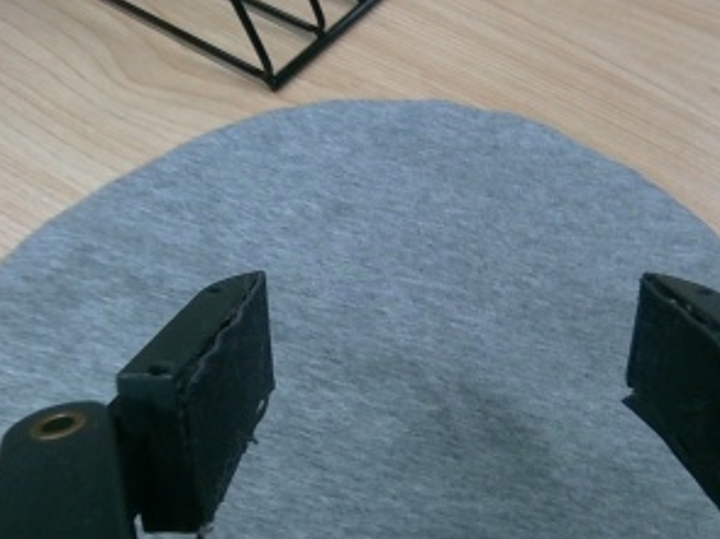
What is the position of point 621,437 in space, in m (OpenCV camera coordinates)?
(0.069, 0.045, 0.135)

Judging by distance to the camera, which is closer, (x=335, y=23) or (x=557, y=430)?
(x=557, y=430)

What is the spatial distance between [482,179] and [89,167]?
0.13 m

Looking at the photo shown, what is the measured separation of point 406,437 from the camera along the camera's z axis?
13.5 cm

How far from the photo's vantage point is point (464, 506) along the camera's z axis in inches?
5.02

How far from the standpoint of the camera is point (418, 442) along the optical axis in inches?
5.31

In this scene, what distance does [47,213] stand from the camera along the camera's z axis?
0.17 meters

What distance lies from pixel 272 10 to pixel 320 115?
6.8 cm

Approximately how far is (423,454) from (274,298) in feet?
0.20

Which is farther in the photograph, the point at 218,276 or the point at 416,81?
the point at 416,81

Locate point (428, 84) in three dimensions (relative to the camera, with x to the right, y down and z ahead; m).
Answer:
(0.027, -0.073, 0.206)

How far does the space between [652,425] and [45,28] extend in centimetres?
25.0

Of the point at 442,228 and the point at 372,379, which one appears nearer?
the point at 372,379

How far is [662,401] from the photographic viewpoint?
0.09 meters

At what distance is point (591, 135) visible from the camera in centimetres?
19.5

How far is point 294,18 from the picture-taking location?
22.0 cm

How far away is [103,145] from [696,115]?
0.22 m

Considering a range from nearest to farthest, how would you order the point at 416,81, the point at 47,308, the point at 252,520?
the point at 252,520 → the point at 47,308 → the point at 416,81

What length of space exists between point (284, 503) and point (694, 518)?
0.333 feet

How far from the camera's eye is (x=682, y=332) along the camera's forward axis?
80 millimetres

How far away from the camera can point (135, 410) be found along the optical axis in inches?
2.59

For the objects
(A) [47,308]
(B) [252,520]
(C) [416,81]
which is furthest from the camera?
(C) [416,81]

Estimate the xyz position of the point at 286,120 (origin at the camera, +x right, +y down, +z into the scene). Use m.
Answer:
(-0.025, -0.051, 0.186)
